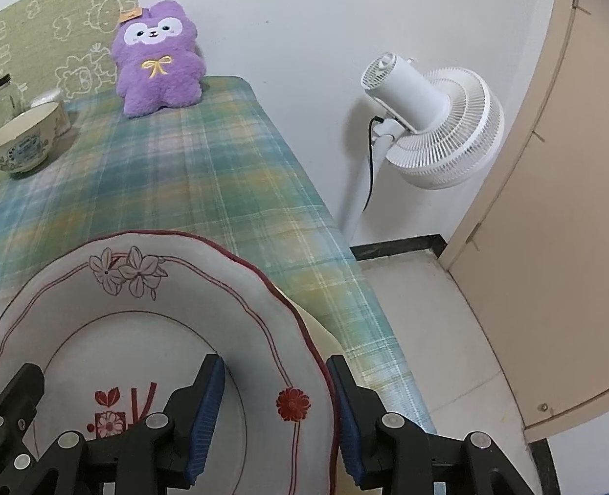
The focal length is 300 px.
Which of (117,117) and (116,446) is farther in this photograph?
(117,117)

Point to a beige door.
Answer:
(569, 245)

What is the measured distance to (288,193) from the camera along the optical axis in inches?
10.37

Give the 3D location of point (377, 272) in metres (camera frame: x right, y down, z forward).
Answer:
(0.286, 0.093, 1.150)

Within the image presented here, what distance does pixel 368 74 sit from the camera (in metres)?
0.486

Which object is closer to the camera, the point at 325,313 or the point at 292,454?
the point at 292,454

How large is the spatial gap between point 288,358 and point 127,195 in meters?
0.230

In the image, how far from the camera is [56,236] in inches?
7.90

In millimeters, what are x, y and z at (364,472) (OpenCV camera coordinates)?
(17, 55, 59)

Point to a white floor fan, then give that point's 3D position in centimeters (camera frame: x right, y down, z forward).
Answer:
(432, 123), at (23.7, -23.3, 49.0)

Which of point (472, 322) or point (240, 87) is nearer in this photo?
point (240, 87)

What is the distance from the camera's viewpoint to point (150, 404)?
105 mm

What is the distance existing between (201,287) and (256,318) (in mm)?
29

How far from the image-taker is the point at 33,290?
0.346 ft

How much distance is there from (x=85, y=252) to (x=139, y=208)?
0.123 m

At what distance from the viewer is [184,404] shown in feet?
0.249

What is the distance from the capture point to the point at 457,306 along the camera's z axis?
109.7 cm

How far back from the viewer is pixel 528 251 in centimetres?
80.8

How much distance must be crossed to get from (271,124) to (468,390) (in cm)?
102.9
